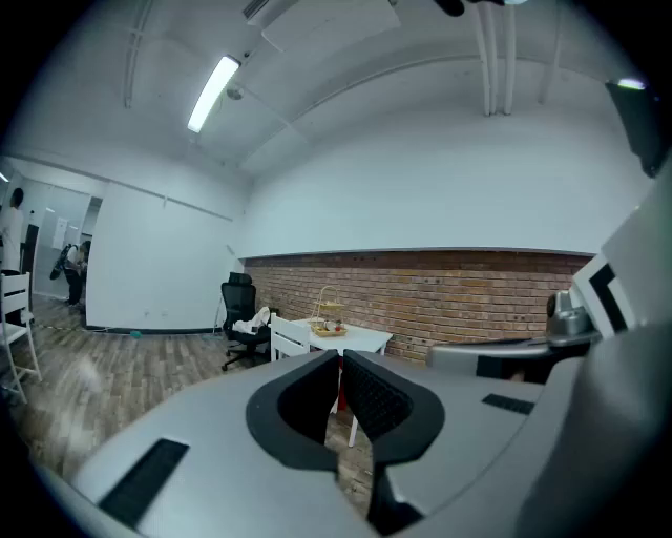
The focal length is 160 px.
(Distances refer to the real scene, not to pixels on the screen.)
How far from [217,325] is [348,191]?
2954 millimetres

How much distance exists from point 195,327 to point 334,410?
2.539 metres

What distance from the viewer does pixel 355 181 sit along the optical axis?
4.600ft

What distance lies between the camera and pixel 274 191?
2.170 meters

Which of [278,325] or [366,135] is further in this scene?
[366,135]

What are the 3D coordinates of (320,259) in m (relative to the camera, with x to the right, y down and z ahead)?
(-0.201, -0.138, 1.678)

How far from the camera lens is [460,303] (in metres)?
0.952

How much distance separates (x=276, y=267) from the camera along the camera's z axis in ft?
6.808

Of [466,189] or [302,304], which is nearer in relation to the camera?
[466,189]

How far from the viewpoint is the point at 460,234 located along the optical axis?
0.897m

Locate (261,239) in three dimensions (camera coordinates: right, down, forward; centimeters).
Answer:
(-112.9, -48.0, 215.5)

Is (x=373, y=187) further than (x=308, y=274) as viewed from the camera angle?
No

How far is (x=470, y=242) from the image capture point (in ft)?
2.811

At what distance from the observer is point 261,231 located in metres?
2.180

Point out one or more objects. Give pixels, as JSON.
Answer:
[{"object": "office chair", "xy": [239, 314]}]

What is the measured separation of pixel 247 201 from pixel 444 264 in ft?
10.905

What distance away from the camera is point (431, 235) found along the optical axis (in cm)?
100.5

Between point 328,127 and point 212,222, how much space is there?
2.327m
